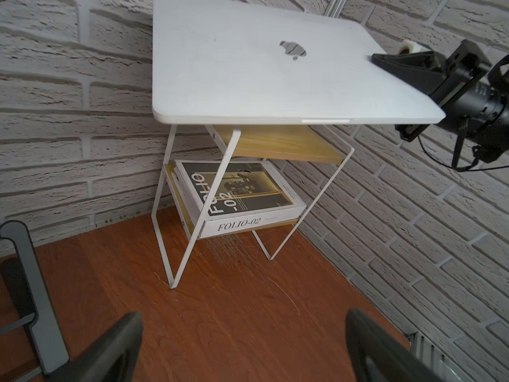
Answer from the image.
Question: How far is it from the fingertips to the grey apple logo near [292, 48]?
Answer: roughly 10.3 in

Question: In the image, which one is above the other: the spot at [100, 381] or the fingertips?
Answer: the fingertips

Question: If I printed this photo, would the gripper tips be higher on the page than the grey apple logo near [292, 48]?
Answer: no

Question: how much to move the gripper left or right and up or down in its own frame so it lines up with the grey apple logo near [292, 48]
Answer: right by 2.2 in, up by 4.7 in

